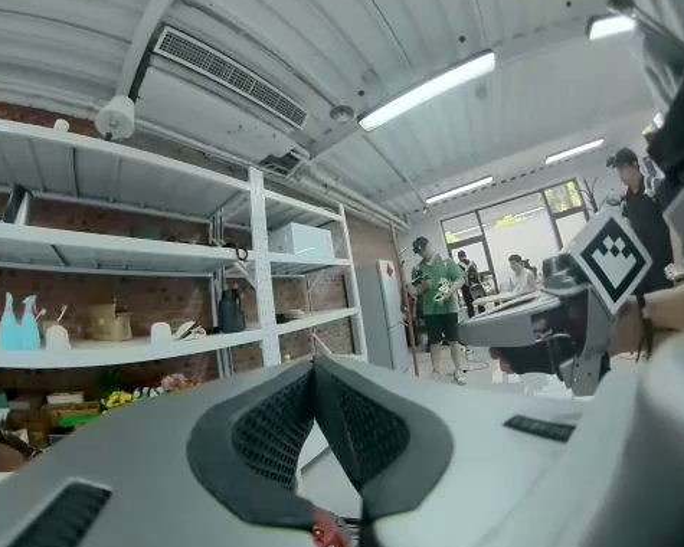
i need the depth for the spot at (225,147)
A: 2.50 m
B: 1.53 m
B

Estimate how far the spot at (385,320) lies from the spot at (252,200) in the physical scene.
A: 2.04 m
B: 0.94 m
A

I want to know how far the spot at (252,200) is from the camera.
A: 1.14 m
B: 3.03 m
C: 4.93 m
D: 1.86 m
A

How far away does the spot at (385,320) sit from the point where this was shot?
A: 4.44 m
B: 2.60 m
B

